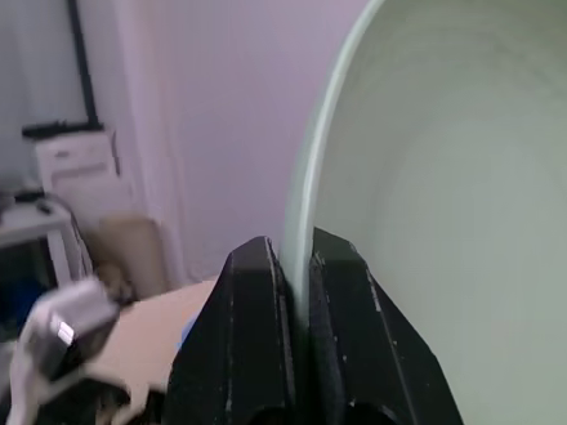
**Question:** From the camera's viewpoint, is the surface at (367, 352) closer in than the surface at (483, 283)?
**Answer:** Yes.

**Question:** How far does the camera sit from the surface at (538, 178) (inches)? Just the number.
**Answer:** 6.5

**Question:** please estimate depth for the surface at (361, 264)
Use inches. Just the number.
**Answer:** 3.0

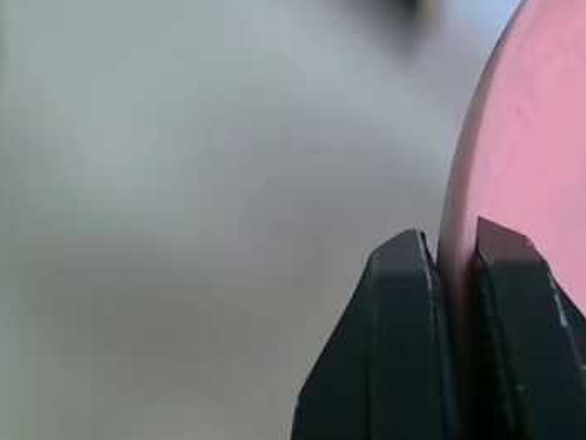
**Question:** How far does the camera sit from the surface at (380, 397) (inches)? Just the number.
**Answer:** 2.5

**Question:** please estimate depth for the surface at (350, 415)
Use inches. Just the number.
**Answer:** 2.5

